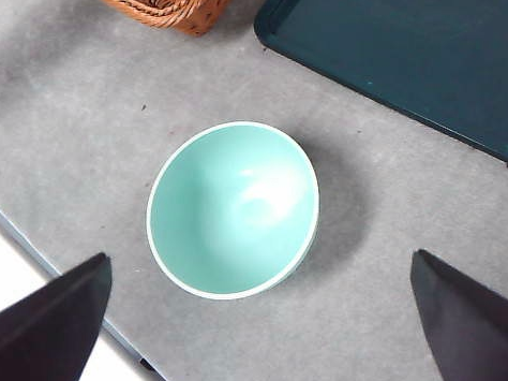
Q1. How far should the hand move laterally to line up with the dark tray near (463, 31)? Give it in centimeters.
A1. Right 15.4cm

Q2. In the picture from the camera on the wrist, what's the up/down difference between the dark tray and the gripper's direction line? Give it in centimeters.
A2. Up 2.3cm

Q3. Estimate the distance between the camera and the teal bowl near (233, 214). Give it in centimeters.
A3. About 37.3cm

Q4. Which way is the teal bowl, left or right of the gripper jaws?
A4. Left

